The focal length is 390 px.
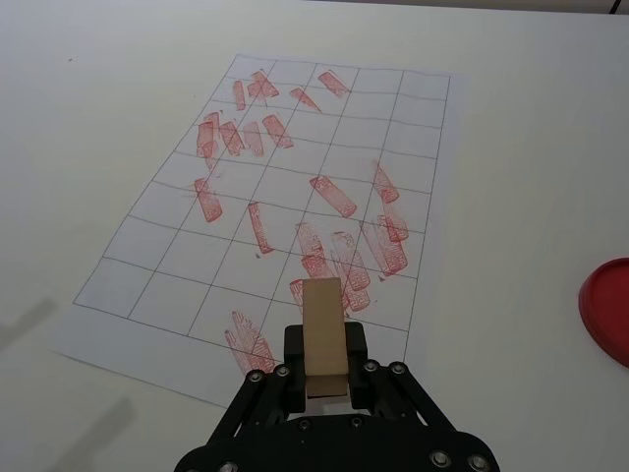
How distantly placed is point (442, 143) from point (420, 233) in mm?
83

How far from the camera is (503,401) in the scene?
0.620ft

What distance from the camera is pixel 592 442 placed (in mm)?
177

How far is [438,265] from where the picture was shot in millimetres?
232

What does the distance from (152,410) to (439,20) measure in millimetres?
396

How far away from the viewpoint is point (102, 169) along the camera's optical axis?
29.8 centimetres

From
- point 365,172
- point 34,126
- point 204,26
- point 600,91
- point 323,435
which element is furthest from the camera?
point 204,26

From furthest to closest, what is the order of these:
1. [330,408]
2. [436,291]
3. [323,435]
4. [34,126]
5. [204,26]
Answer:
[204,26] → [34,126] → [436,291] → [330,408] → [323,435]

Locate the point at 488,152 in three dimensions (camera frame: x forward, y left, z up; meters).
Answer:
(0.277, -0.126, 0.060)

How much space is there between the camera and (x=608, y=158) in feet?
0.872

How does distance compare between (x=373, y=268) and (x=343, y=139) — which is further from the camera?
(x=343, y=139)

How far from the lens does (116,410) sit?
0.200 meters

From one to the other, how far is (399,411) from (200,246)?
6.59 inches

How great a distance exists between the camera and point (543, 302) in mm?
215

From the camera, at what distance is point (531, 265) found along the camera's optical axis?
0.228 metres

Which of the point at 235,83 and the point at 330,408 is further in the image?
the point at 235,83

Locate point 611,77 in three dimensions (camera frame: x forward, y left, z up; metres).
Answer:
(0.306, -0.238, 0.127)

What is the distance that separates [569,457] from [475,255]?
0.109m

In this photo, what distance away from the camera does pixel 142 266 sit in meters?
0.247

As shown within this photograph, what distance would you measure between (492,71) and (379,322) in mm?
243

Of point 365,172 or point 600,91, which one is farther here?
point 600,91

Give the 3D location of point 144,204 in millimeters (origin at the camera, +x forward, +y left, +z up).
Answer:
(276, 120, 23)

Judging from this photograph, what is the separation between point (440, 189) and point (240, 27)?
0.269m
